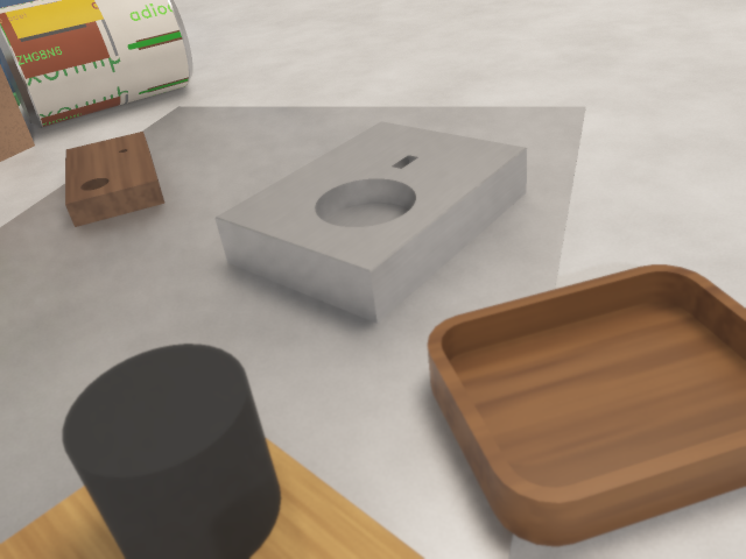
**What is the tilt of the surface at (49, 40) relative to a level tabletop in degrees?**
59

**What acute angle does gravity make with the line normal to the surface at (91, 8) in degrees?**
37

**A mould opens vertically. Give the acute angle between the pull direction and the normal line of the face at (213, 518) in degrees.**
90

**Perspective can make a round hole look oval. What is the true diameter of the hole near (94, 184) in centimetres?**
1.3

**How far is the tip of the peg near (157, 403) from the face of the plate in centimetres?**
3.5

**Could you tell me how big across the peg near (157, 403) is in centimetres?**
3.7

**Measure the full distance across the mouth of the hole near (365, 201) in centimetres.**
3.9

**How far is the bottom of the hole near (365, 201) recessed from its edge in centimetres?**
1.1

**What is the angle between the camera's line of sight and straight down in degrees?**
56

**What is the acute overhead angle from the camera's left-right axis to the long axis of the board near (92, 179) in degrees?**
68

